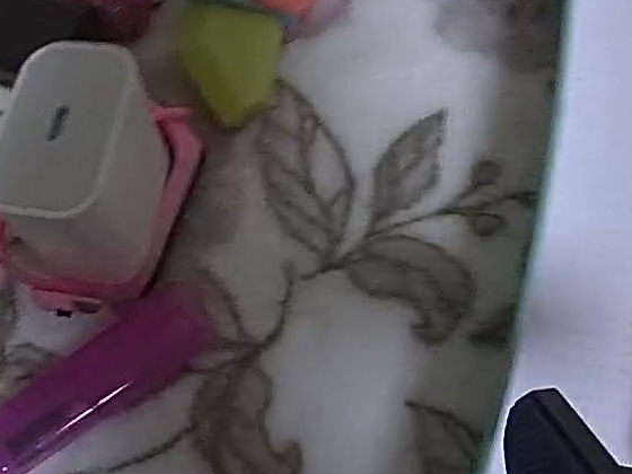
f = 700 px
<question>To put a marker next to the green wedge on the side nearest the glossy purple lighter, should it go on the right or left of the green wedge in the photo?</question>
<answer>left</answer>
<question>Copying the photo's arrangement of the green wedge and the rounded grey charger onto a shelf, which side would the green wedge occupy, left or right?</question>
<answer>right</answer>
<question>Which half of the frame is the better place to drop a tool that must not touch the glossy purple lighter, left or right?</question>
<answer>right</answer>
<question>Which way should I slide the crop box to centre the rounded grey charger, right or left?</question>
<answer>left</answer>
